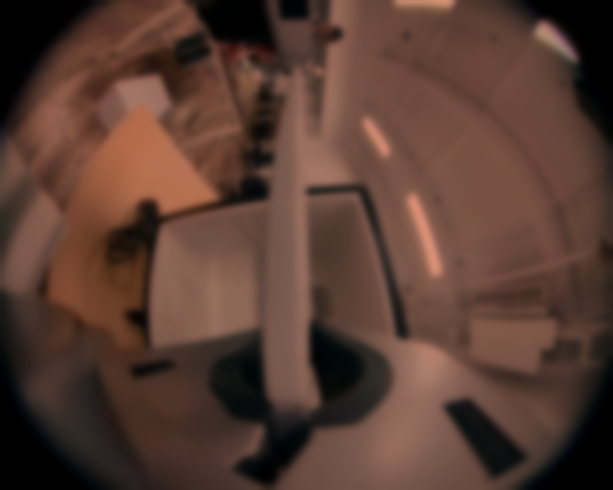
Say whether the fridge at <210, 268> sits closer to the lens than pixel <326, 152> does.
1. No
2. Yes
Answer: 2.
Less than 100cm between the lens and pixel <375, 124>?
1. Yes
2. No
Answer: 2.
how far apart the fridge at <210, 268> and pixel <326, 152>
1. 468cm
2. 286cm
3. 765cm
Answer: 1.
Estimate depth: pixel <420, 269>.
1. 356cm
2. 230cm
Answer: 2.
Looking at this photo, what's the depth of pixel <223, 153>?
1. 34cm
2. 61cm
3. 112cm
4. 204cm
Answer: 4.
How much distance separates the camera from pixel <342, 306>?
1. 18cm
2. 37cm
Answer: 2.
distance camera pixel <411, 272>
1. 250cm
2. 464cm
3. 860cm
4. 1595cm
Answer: 1.
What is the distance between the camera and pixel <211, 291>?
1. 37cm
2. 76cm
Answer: 1.
